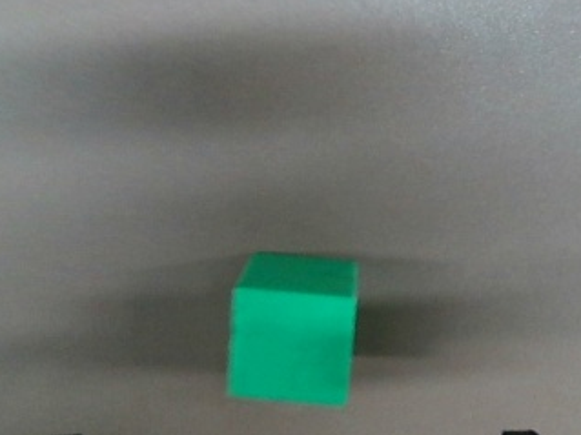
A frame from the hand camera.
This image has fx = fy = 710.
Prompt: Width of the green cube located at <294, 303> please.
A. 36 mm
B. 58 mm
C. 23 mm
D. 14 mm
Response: A

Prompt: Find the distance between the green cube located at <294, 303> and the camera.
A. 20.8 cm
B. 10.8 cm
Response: A

